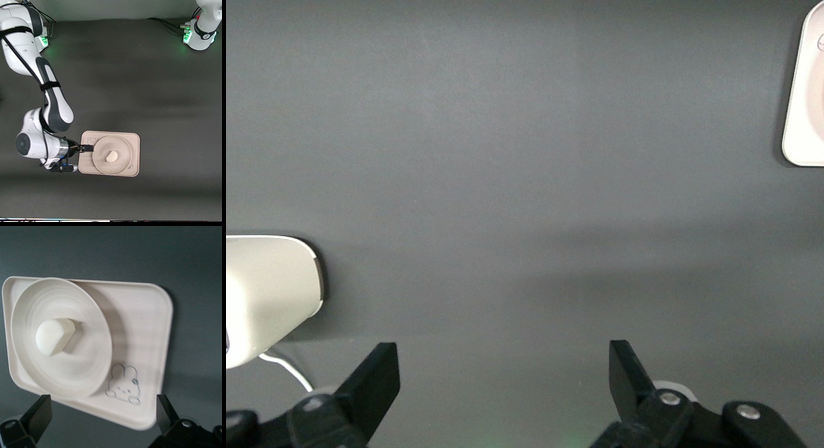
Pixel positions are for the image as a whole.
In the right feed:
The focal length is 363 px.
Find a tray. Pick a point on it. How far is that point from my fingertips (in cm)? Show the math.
Where the fingertips would meet: pixel (505, 364), depth ≈ 16.4 cm
Tray: pixel (807, 113), depth ≈ 50.9 cm
Ahead = object depth - fingertip depth = 50.9 - 16.4 = 34.5 cm
Right of the fingertips ≈ 40.7 cm
Down from the fingertips ≈ -22.5 cm
Distance = √(ahead² + right² + down²) = √(34.5² + 40.7² + (-22.5)²) = 57.9 cm
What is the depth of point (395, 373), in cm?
15.1
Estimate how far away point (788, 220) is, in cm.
55.2
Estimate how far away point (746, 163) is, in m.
0.532
